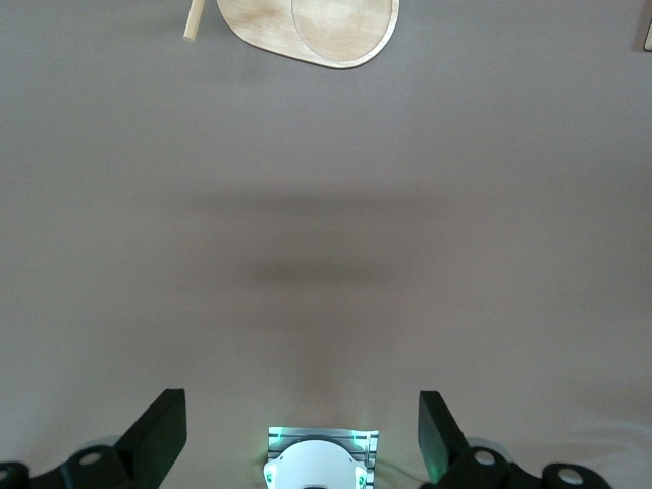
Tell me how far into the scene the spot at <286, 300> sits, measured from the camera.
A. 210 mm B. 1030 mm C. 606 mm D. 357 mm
C. 606 mm
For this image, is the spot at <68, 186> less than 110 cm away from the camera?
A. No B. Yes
B. Yes
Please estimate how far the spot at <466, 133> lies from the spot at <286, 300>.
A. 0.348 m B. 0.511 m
A. 0.348 m
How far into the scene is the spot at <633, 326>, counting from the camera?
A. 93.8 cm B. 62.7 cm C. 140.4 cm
B. 62.7 cm
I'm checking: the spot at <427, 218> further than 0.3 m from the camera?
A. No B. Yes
B. Yes
